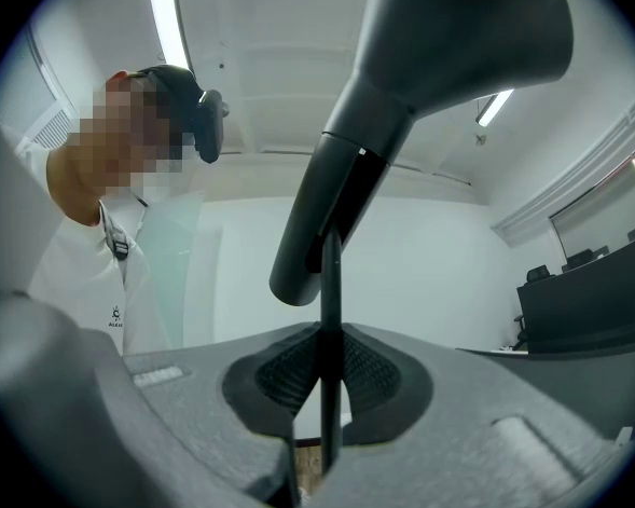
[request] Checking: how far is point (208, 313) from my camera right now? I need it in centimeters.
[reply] Estimated at 123 cm.
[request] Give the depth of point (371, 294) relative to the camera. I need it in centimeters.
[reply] 141 cm from the camera.
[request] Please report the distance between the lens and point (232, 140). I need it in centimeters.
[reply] About 210 cm from the camera.
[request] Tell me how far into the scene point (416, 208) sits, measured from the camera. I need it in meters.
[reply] Depth: 1.90 m.
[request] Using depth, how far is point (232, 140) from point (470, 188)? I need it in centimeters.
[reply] Approximately 481 cm.
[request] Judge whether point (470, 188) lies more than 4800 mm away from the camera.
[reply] no
